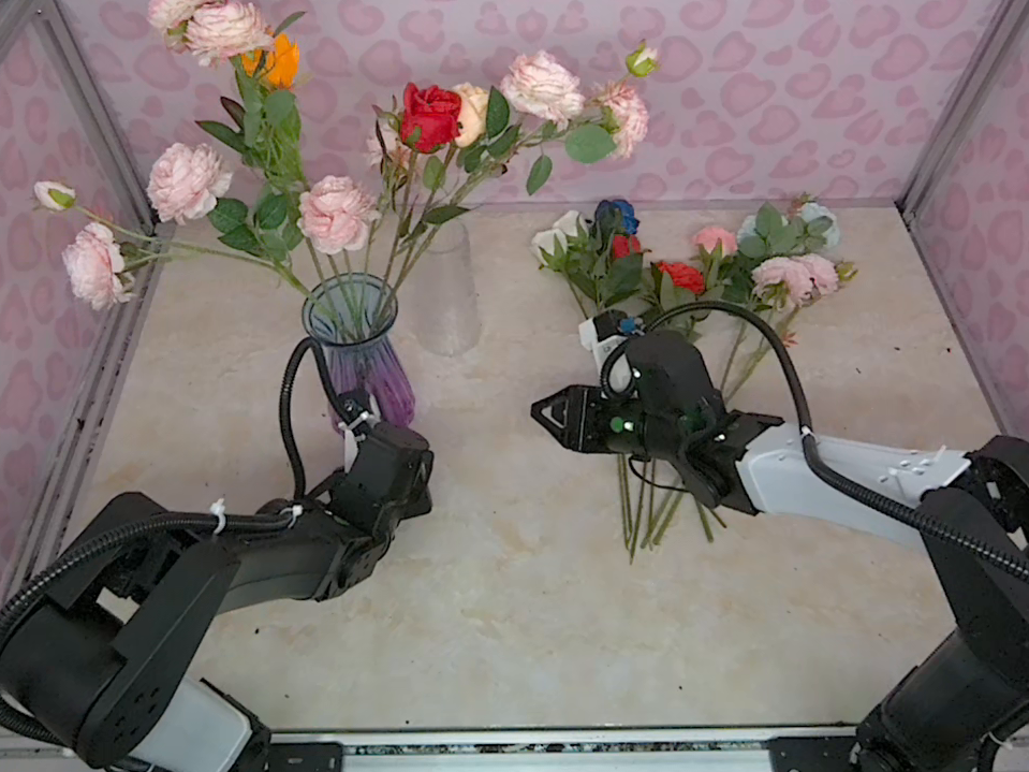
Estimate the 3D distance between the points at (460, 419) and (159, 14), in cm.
56.4
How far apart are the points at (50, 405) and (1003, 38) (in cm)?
130.0
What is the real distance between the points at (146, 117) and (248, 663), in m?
0.735
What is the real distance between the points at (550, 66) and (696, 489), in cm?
38.9
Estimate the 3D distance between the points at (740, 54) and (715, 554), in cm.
63.8
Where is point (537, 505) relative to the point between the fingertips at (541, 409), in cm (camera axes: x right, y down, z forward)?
-0.3, 11.6, 3.2
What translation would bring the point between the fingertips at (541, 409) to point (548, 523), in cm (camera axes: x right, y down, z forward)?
1.0, 13.4, 2.1
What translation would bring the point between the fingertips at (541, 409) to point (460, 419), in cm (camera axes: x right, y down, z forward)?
-9.4, 3.0, 10.7
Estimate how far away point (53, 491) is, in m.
0.990
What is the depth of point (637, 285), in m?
1.110
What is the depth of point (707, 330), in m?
1.089
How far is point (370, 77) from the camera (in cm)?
109.9
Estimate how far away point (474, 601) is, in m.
0.862
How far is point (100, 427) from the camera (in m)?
1.020
